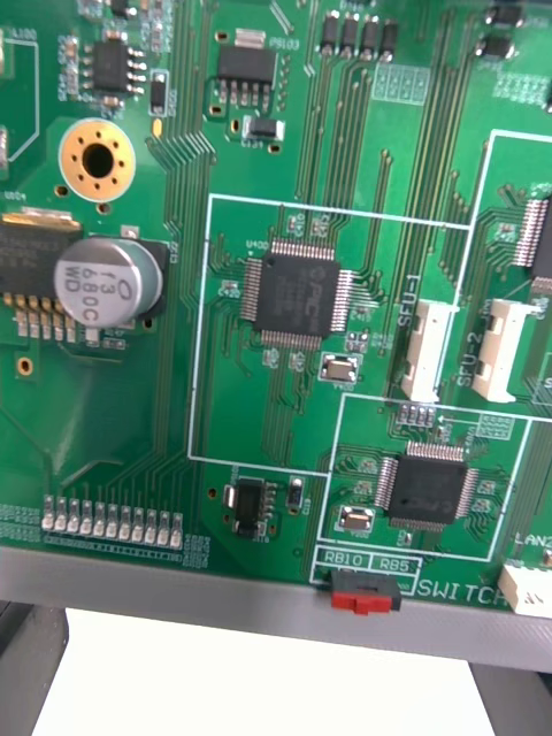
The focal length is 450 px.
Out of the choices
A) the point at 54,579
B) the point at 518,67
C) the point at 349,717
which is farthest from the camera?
the point at 349,717

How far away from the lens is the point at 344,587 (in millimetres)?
66

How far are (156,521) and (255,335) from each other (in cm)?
3.3

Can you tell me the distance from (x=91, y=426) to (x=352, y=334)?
0.129 feet

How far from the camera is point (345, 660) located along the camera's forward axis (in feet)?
0.82

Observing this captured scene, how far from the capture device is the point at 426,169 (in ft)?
0.18

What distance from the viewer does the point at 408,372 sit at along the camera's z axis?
6.1 cm

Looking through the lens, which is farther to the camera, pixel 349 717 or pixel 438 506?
pixel 349 717

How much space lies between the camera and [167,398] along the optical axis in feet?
0.21

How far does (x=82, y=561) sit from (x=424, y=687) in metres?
0.25

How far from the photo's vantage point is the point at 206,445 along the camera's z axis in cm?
6.5

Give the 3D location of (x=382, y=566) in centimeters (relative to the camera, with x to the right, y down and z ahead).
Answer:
(1.7, 3.0, 6.9)

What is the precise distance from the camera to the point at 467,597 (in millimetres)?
70

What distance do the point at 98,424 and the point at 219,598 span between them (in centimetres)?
3.4

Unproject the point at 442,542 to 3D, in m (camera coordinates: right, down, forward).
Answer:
(0.026, 0.026, 0.068)

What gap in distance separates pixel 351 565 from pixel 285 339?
0.121 ft

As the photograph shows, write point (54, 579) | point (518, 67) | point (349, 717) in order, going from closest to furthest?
point (518, 67), point (54, 579), point (349, 717)

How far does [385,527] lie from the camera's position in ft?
0.22

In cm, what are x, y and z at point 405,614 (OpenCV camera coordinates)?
(2.2, 3.9, 7.2)

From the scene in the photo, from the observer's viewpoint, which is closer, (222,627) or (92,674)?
(222,627)

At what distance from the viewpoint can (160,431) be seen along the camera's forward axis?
6.5 centimetres
